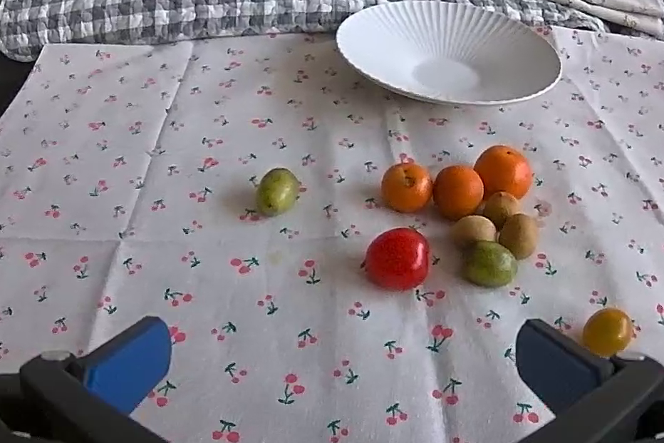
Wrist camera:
Horizontal direction for moving the cherry-print cloth near (224, 117) to the red tomato near (397, 257)? (left/right)
right
Horizontally in the photo, is the path from the cherry-print cloth near (224, 117) to the empty white ribbed bowl near (449, 61) to the right or to the left?
right
Look at the red tomato near (397, 257). Is the empty white ribbed bowl near (449, 61) closer to the camera than that, or farther?
farther
Measured from the empty white ribbed bowl near (449, 61), is the lone green fruit near (276, 190) up or down in the camera frame?
down
